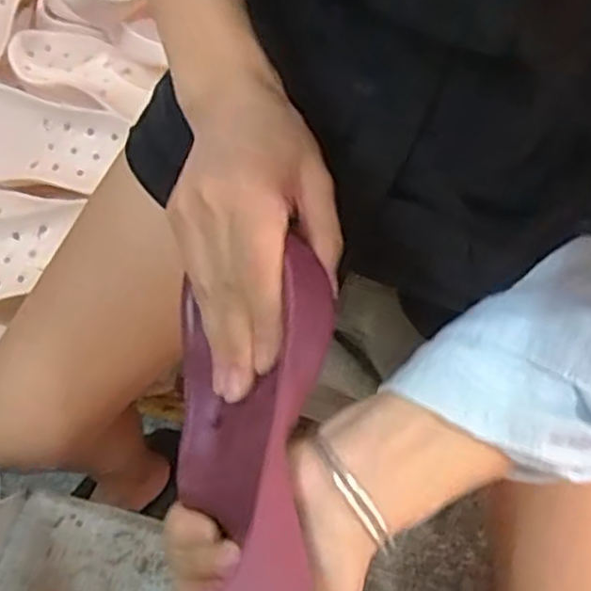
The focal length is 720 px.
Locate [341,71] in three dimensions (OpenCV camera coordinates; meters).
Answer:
(0.026, -0.126, 0.415)

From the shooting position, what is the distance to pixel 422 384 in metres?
0.289

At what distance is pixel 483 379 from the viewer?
0.929ft

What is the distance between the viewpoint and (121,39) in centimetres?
83.7

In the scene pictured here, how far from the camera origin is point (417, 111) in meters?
0.409

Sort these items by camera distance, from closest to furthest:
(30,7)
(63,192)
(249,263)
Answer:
(249,263) → (63,192) → (30,7)

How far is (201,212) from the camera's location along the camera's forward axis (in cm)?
32.2

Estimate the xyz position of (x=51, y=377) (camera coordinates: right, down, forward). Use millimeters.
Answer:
(-176, 60, 525)

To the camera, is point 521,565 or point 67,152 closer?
point 521,565

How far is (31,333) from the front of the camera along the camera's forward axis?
0.547 meters

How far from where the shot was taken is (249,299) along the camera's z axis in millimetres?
312

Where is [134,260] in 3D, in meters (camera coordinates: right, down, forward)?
(-0.117, -0.025, 0.530)

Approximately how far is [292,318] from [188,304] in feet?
0.284

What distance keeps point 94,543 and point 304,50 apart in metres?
0.432

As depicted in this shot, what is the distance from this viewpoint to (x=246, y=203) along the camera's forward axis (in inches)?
12.24

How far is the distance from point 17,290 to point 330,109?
0.481 meters

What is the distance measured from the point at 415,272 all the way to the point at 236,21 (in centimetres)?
19.8

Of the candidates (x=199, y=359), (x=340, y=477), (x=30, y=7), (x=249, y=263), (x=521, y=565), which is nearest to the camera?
(x=340, y=477)

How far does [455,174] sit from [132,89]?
0.551 metres

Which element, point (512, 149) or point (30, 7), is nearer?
point (512, 149)

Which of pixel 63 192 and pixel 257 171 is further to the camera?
pixel 63 192

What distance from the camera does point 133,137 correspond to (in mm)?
554

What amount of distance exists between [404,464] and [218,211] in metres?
0.132
